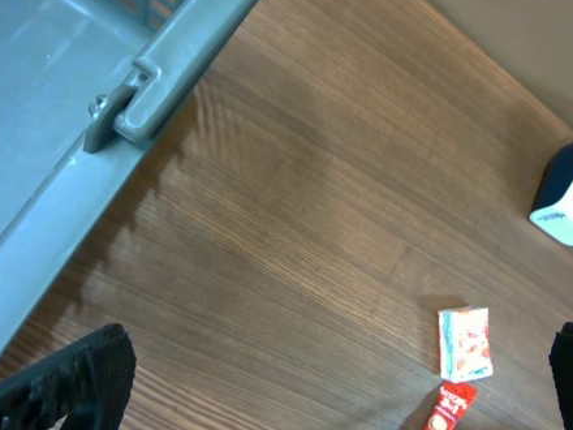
How far above or below the gripper's pointing line is the red packet @ (457, 392) in the wrist camera image?
31.3 cm down
In this picture, the red packet @ (457, 392) is left of the gripper or right?
right
how far till the fingertips are even with the red packet @ (457, 392)
roughly 24.1 cm
